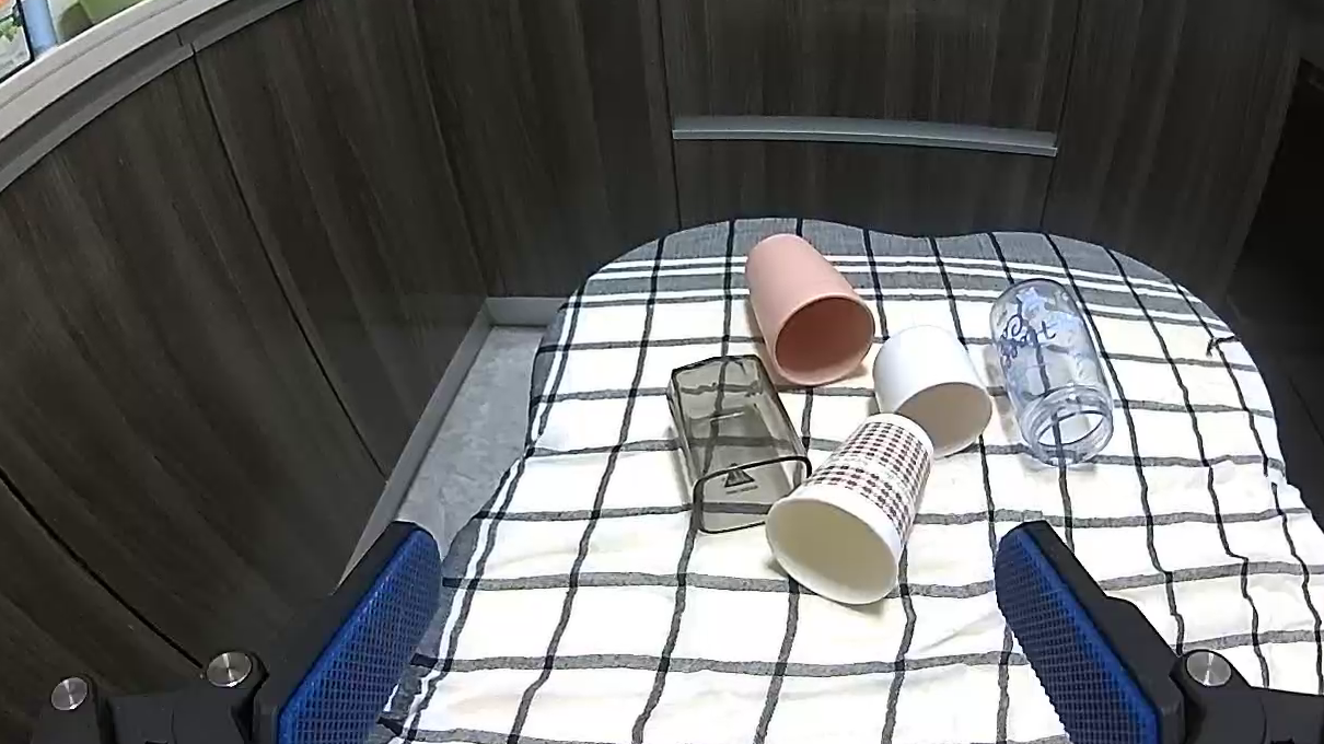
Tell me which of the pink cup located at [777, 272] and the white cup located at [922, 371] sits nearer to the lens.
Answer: The white cup.
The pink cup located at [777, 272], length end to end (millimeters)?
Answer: 114 millimetres.
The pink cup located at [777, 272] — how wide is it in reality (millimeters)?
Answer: 67 millimetres.
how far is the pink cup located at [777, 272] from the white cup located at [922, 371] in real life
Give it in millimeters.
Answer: 133 millimetres.
